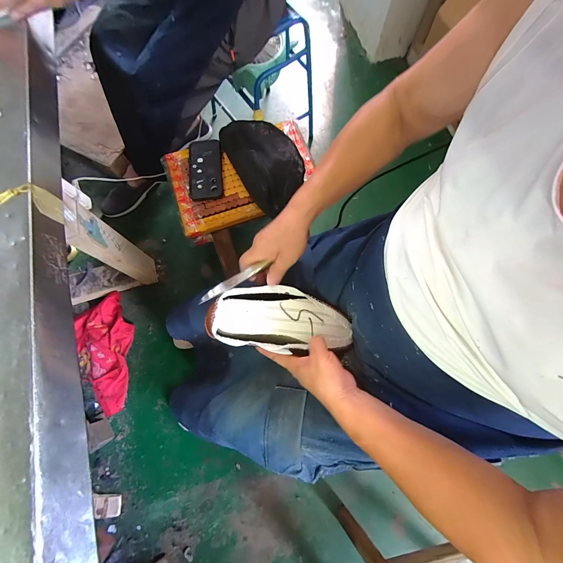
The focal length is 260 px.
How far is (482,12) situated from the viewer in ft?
0.763

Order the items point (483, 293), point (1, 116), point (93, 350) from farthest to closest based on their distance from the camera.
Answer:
point (93, 350) → point (1, 116) → point (483, 293)

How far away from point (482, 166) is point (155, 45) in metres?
0.842

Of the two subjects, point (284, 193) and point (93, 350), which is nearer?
point (284, 193)

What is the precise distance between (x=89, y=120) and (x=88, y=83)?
0.252 m

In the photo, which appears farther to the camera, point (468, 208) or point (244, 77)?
point (244, 77)

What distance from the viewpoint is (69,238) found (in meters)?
0.633

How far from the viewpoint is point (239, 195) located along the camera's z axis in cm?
63.2

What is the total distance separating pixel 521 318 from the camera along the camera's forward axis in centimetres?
19.7

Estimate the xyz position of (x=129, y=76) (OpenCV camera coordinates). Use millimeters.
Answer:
(-409, -553, 706)

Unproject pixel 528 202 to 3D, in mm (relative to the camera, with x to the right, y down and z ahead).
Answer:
(196, -62, 208)

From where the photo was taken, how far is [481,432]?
0.331 meters

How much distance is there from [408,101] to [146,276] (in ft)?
3.096

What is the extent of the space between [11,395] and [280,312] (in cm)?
33.5

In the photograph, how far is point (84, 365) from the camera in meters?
0.955

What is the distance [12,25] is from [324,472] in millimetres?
965

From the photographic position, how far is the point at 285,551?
2.670 feet

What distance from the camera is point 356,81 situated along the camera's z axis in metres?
1.439

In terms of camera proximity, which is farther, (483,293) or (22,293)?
(22,293)

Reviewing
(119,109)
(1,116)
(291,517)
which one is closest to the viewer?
(1,116)

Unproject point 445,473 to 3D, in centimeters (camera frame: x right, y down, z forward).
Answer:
(16.7, 19.5, 26.6)

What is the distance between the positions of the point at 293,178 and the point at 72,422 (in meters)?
0.563

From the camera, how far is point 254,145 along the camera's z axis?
609 millimetres
